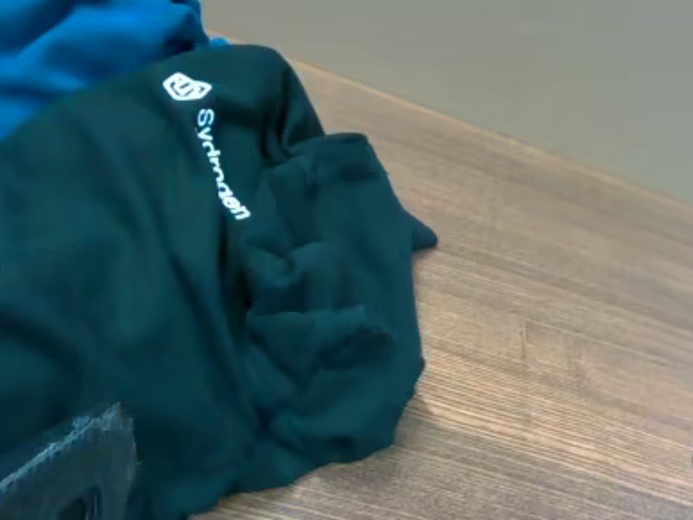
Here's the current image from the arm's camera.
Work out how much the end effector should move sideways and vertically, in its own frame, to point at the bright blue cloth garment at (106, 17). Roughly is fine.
Left 173 millimeters; up 34 millimeters.

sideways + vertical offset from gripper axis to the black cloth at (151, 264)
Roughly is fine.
Left 105 millimeters; down 43 millimeters.

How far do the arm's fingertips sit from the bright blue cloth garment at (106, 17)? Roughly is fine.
317 millimeters.

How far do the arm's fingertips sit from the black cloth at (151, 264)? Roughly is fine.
170 millimeters.

